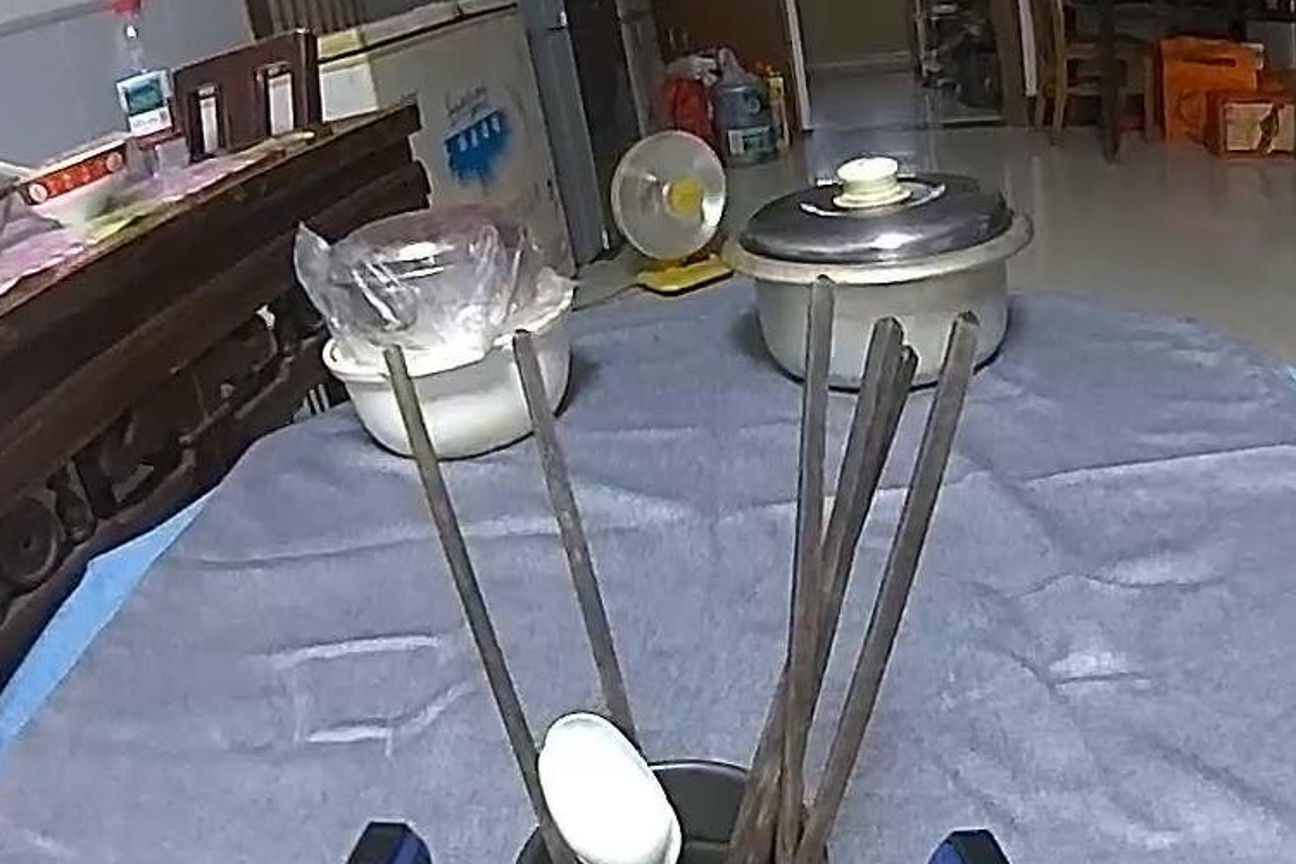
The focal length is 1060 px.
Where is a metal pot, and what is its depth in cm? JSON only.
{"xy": [913, 249], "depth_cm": 65.3}
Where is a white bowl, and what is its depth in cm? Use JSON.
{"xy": [473, 404], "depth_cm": 70.1}
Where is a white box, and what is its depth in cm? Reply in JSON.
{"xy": [454, 62], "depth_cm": 215.9}
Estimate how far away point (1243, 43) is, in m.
3.423
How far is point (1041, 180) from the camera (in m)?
3.442
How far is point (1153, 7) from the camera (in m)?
3.613
